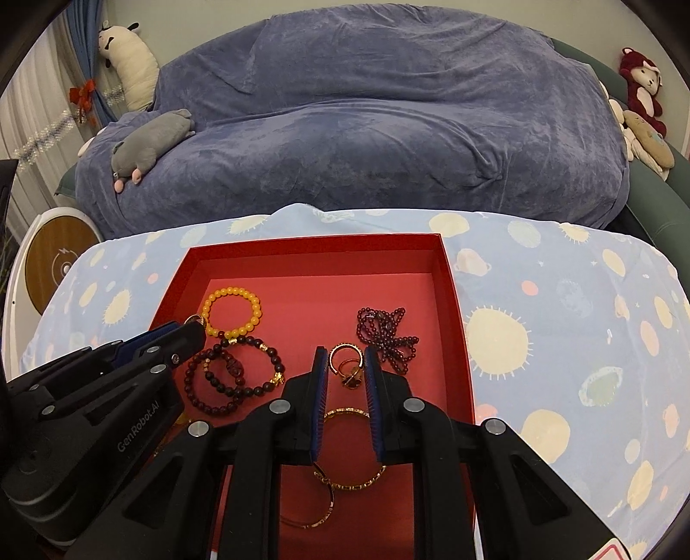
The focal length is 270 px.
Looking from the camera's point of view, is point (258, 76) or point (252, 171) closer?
point (252, 171)

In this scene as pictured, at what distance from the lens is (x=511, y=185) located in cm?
60.5

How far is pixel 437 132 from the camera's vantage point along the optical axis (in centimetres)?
59.7

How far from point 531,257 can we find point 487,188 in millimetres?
501

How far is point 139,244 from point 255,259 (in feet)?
0.97

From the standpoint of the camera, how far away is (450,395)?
0.16 metres

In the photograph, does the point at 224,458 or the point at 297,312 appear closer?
the point at 224,458

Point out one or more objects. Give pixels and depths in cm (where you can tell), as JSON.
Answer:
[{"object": "red box", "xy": [457, 328], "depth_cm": 15.9}, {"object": "dark beaded bow", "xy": [386, 334], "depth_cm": 20.3}, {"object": "covered sofa", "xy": [367, 129], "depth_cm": 62.3}, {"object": "blue spotted cloth", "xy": [561, 345], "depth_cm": 17.7}, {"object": "gold ring", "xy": [350, 379]}, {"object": "thin bangle", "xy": [317, 511]}]

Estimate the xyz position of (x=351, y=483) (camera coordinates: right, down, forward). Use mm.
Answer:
(3, 126, 142)

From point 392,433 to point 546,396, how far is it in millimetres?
172

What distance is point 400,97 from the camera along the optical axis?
0.78 metres

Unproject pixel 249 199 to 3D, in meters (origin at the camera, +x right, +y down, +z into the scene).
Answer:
(-0.284, -0.265, 0.718)

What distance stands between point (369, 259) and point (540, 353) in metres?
0.17

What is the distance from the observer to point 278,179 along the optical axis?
2.213 ft

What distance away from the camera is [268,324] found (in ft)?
0.75

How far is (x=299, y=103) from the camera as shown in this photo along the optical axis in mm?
852

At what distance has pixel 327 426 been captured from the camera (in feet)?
0.55

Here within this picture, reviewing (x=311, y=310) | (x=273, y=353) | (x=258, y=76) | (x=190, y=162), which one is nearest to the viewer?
(x=273, y=353)
